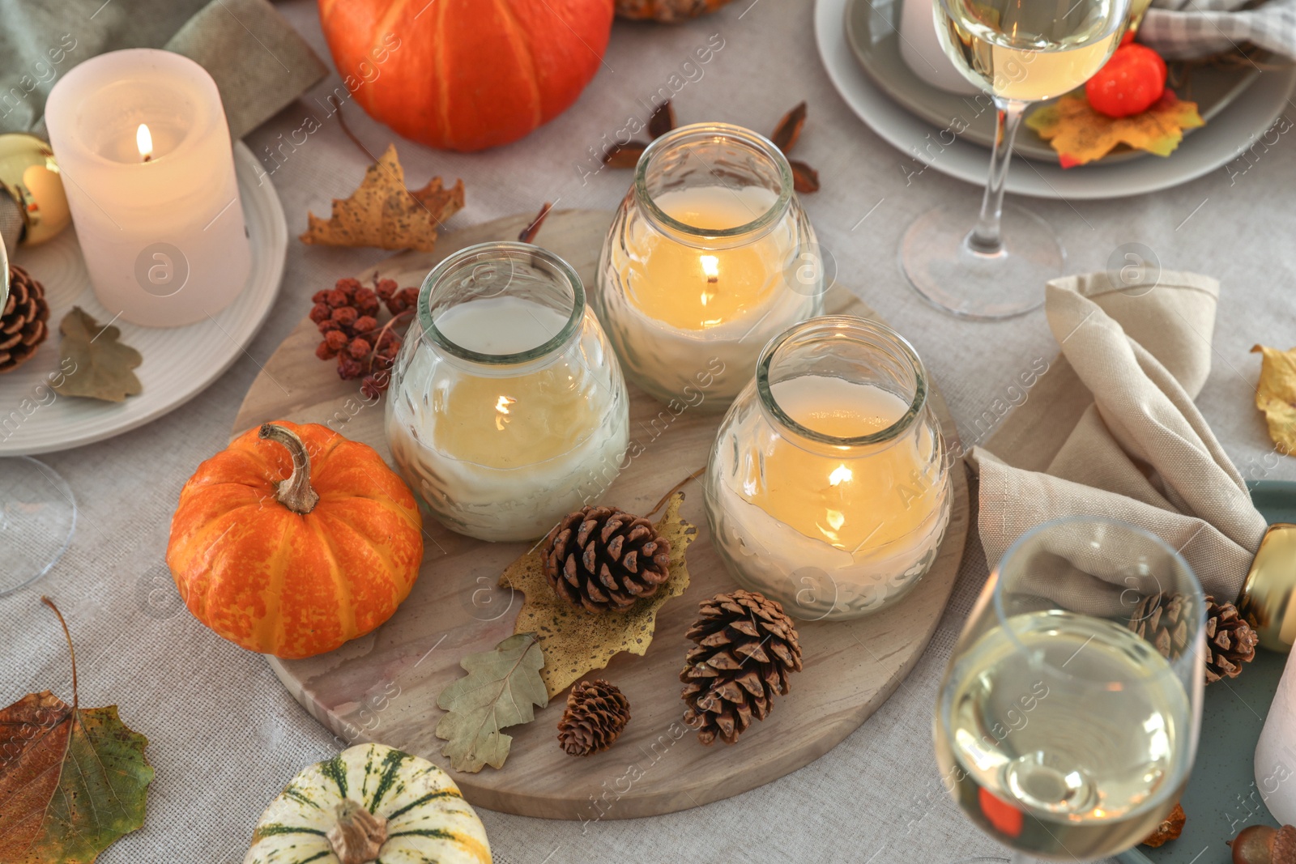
(1) Judging by the image, how wide do you think the pine cone at (736, 663) is?
Solution: I'd put it at 3.8 centimetres.
(2) How much distance separates the camera from the pine cone at (736, 663)?
Solution: Approximately 62.6 centimetres.
(3) Planning a pinch grasp on the glass candle jar at (831, 473): how wide is it?
Solution: About 8.1 centimetres.
(4) Before I go further, how long is the white wax candle at (152, 185)?
Solution: I make the white wax candle at (152, 185) about 10.9 centimetres.
(5) camera to the folded napkin at (1121, 438) distance pls
Solution: Close to 69.8 centimetres.
